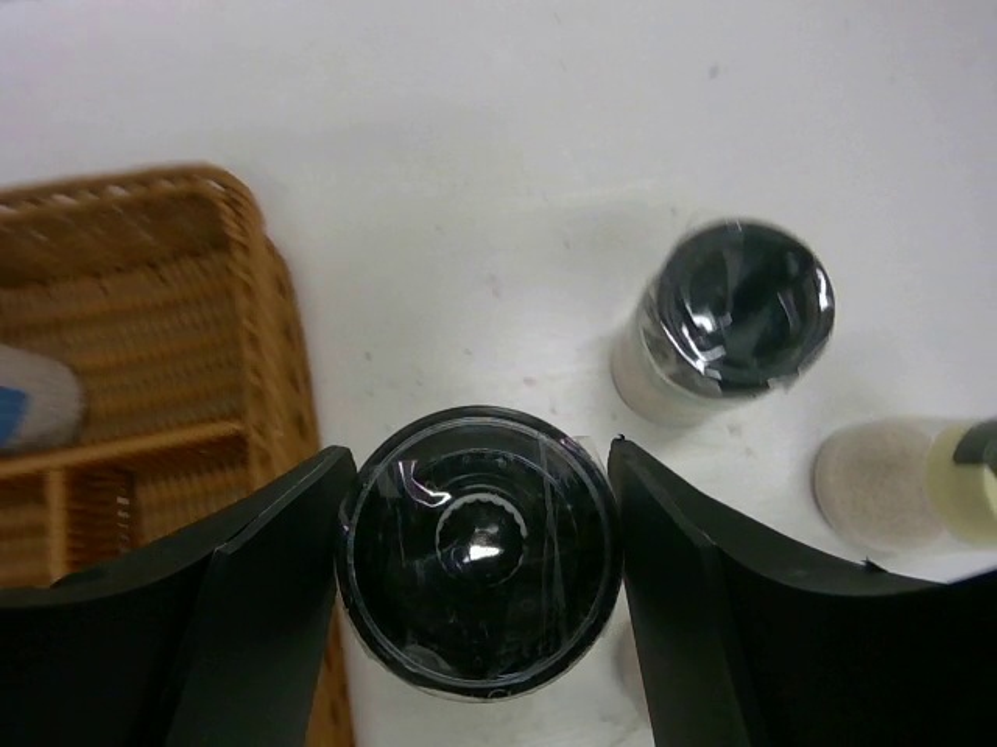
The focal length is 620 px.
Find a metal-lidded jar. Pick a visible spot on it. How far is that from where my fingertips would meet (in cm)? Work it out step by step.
Where the fingertips would meet: at (480, 458), depth ≈ 14.9 cm
Metal-lidded jar: at (732, 319), depth ≈ 20.9 cm
Forward = object depth − fingertip depth = 20.9 − 14.9 = 6.0 cm
Right of the fingertips ≈ 8.4 cm
Down from the fingertips ≈ -4.0 cm
Straight-line distance = √(forward² + right² + down²) = √(6.0² + 8.4² + (-4.0)²) = 11.1 cm
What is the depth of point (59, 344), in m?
0.32
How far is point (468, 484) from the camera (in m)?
0.13
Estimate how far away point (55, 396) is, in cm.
29.5
